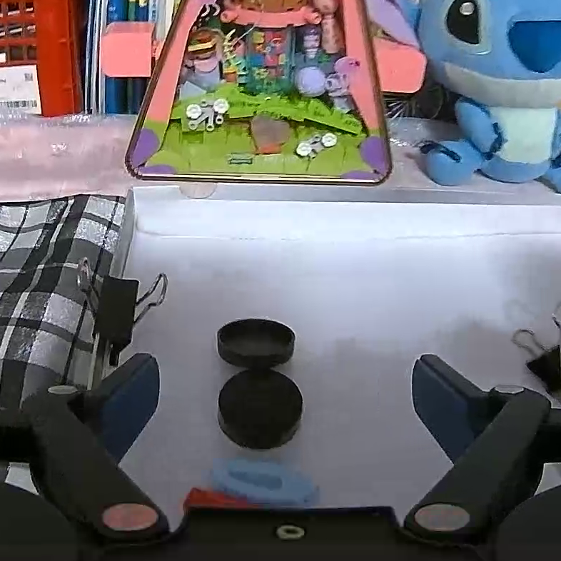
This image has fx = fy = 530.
width (the black disc at (258, 404)):
0.032 meters
